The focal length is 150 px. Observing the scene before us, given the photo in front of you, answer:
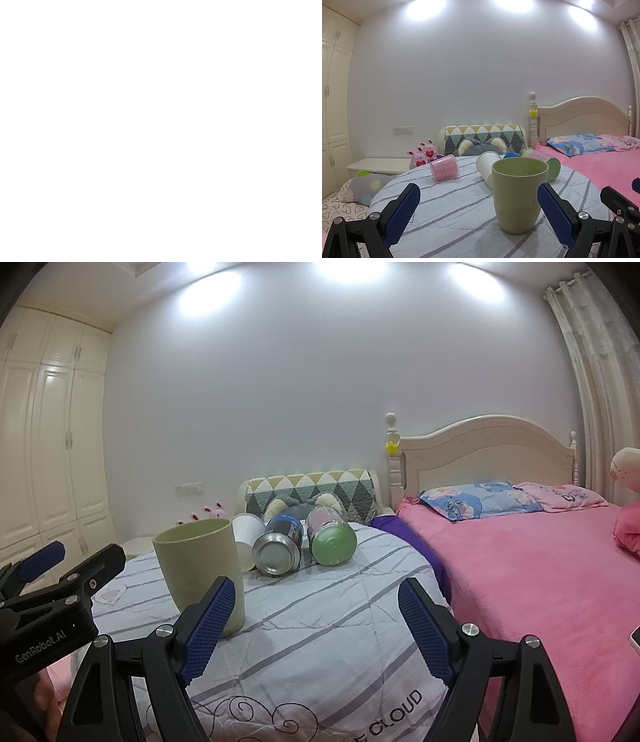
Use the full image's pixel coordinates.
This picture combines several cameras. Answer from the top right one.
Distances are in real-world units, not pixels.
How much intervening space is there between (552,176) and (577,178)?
7.6 centimetres

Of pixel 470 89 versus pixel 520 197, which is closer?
pixel 520 197

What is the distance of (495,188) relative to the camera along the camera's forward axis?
0.18 metres

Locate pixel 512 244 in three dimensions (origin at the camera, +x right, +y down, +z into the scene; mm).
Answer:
(43, 150, 150)

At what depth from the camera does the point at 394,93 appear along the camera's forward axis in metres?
1.35

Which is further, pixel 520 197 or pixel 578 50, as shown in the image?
pixel 578 50

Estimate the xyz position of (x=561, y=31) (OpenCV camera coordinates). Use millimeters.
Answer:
(938, -1176, 1280)

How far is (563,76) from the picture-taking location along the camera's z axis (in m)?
1.34

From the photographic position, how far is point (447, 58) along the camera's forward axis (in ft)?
4.33

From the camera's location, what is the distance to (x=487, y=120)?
4.549 ft

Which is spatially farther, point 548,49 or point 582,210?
point 548,49

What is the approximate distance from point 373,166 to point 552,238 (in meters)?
1.52

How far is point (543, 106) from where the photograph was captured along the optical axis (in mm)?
1373

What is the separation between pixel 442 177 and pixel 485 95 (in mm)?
1096

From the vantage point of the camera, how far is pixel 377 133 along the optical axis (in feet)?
4.60

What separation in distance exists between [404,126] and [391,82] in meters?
0.50

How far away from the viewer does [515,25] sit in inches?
50.38
